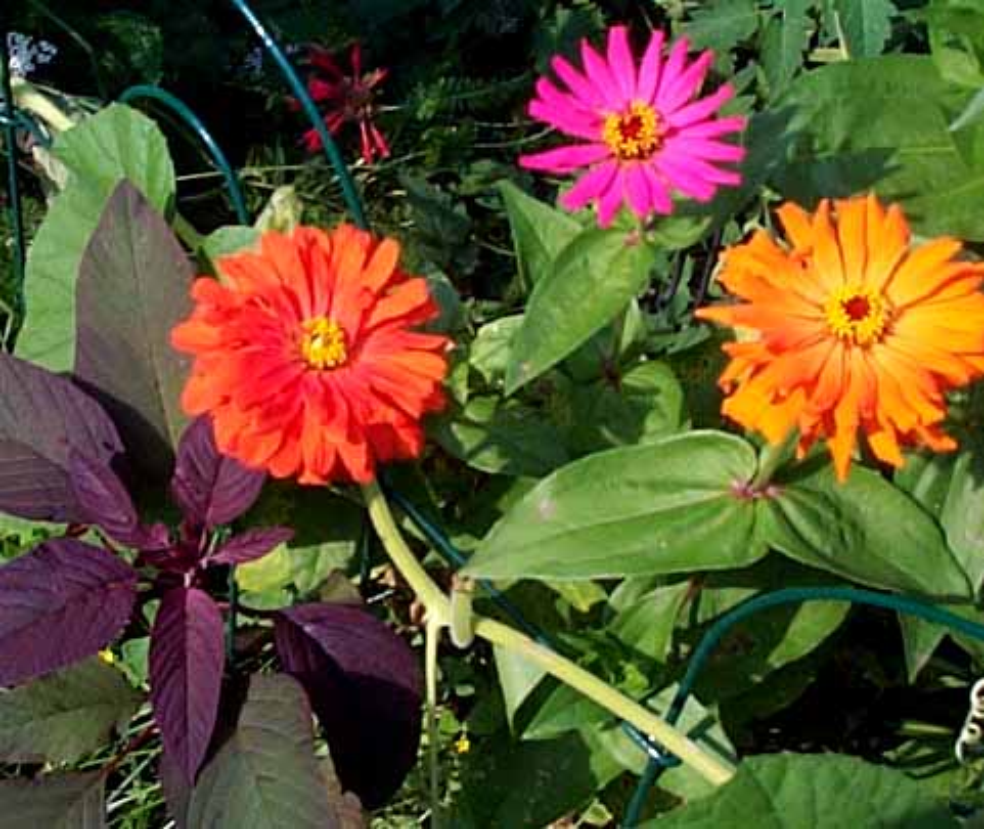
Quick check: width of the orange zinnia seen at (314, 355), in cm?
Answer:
8.2
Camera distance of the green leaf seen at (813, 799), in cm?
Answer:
84.8
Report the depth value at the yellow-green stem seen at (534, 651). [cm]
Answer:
92.3
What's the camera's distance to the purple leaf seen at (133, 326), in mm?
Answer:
971
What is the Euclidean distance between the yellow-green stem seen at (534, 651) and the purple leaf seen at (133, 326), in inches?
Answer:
7.1
